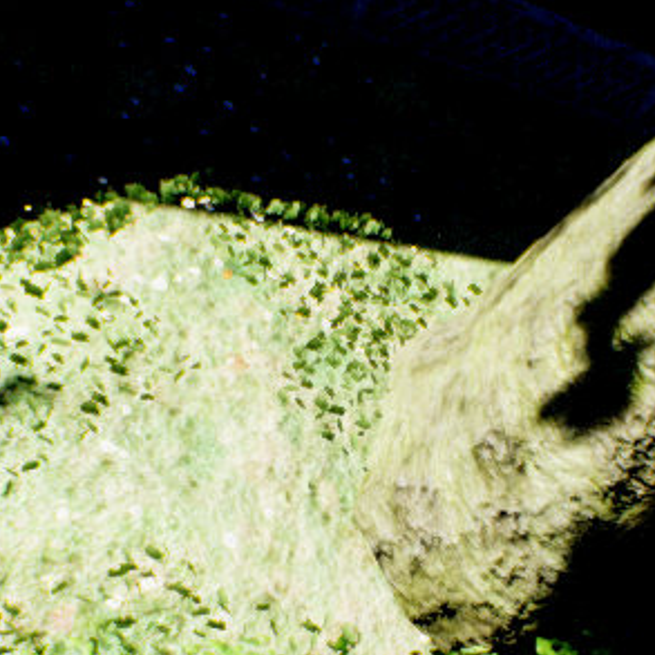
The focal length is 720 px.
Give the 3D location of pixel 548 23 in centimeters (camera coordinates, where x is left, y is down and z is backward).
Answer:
(-277, -364, -966)

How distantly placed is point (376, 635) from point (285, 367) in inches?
70.9

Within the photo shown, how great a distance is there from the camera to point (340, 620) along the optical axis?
143 inches

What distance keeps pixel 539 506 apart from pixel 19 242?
10.7 ft

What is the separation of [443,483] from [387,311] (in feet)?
6.40

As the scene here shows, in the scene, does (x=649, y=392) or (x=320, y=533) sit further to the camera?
(x=320, y=533)

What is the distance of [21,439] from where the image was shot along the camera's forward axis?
11.7ft

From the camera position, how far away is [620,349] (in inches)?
134

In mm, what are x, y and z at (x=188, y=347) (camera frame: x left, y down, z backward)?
(833, 152, -4422)

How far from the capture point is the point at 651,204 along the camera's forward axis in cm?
355

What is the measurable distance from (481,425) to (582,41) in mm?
8159

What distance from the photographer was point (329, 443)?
14.4 feet

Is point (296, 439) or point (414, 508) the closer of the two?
point (414, 508)

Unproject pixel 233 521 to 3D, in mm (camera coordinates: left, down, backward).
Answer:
(501, 1062, -3751)

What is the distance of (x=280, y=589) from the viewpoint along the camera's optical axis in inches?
142

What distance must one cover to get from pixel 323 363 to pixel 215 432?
1032 millimetres

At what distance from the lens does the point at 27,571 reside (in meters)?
3.16

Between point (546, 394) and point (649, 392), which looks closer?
point (649, 392)

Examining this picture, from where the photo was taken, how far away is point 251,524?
149 inches

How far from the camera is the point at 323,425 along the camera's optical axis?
4476 mm

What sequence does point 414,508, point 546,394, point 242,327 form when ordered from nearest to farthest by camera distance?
point 546,394 → point 414,508 → point 242,327

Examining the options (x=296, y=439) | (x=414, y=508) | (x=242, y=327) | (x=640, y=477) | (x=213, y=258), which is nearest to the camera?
(x=640, y=477)

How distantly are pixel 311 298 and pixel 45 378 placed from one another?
6.56ft
